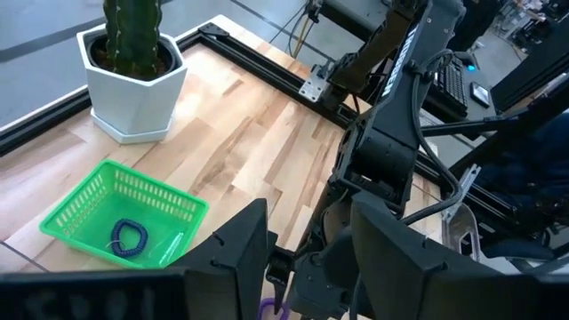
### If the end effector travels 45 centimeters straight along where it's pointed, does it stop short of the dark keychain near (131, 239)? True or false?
false

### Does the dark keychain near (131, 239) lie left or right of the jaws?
left

